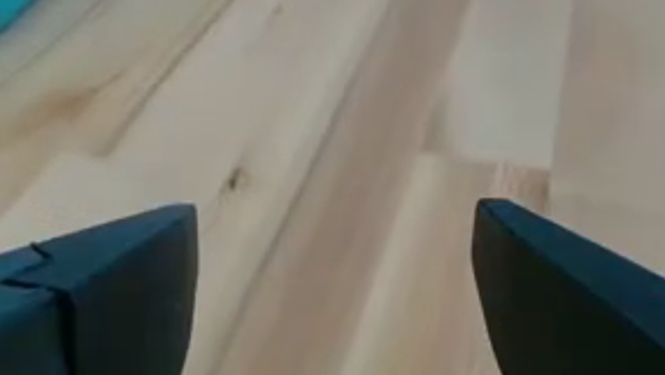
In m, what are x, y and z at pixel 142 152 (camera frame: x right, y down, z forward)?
(-0.072, -0.013, 0.279)

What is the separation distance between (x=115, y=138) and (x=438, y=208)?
126mm

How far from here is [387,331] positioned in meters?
0.214

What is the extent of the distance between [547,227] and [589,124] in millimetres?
190

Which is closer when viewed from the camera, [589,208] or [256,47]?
[589,208]

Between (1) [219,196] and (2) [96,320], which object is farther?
(1) [219,196]

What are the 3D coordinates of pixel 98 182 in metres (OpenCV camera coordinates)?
(-0.085, -0.002, 0.267)

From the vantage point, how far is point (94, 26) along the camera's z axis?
0.354m

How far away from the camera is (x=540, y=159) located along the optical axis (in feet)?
0.859

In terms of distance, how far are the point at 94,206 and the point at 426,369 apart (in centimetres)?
12.6

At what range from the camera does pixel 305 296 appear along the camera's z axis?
0.224 meters

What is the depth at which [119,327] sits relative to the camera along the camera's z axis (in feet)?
0.234

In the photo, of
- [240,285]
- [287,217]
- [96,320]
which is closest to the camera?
[96,320]

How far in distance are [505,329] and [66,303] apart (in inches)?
2.21

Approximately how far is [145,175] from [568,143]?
0.488ft

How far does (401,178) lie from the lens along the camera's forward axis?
0.853ft

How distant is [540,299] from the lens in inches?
3.47

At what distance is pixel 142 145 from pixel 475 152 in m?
0.122

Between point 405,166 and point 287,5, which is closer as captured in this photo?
point 405,166

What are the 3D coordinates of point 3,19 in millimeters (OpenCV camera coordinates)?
(-164, -83, 356)

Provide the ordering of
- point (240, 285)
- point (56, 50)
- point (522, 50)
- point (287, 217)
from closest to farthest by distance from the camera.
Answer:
point (240, 285), point (287, 217), point (522, 50), point (56, 50)

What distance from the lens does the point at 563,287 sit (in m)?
0.082

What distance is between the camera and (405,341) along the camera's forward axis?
21.1 centimetres
